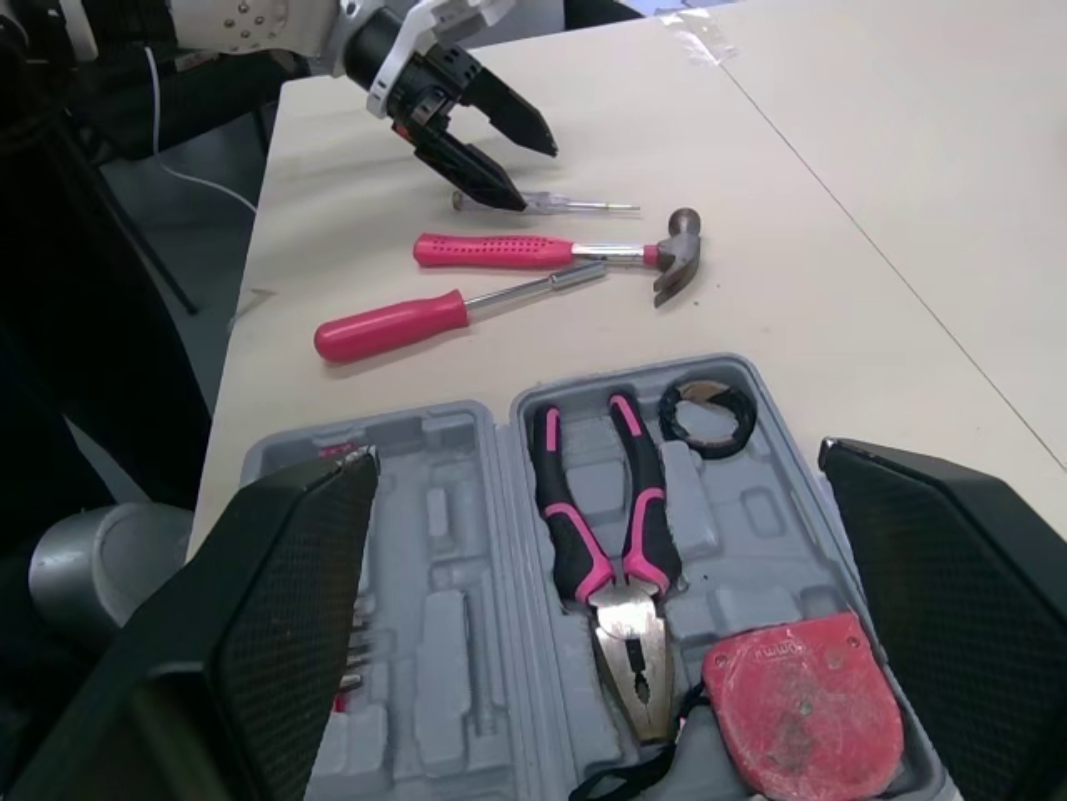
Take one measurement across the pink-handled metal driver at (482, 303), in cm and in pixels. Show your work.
Physical size ≈ 17.5 cm
Edge pixels: (315, 348), (605, 271)
Size in pixels = √((605 − 315)² + (348 − 271)²) = 300 px
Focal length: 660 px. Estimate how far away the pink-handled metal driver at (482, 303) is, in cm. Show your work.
Distance from the camera = focal length × physical size ÷ size in pixels = 660 × 17.5 ÷ 300 = 38.5 cm
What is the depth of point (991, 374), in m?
0.320
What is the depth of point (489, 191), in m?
0.431
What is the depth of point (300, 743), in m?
0.070
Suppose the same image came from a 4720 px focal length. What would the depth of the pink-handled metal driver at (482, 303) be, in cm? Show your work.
Distance from the camera = focal length × physical size ÷ size in pixels = 4720 × 17.5 ÷ 300 = 275.3 cm
